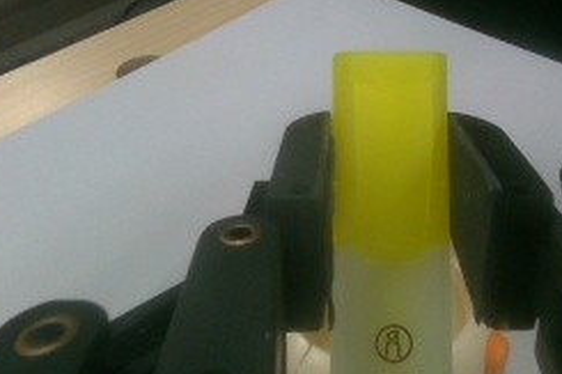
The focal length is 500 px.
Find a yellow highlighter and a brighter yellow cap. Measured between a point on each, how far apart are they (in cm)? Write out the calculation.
Yellow highlighter: at (391, 228), depth ≈ 8.4 cm
Brighter yellow cap: at (391, 83), depth ≈ 8.5 cm
Difference across the image ≈ 2.4 cm
Depth difference = 8.5 - 8.4 = 0.1 cm
Distance = √(difference across the image² + depth difference²) = √(2.4² + 0.1²) = 2.4 cm
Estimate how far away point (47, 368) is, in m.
0.05
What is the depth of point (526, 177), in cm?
7.3
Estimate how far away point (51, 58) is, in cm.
45.7
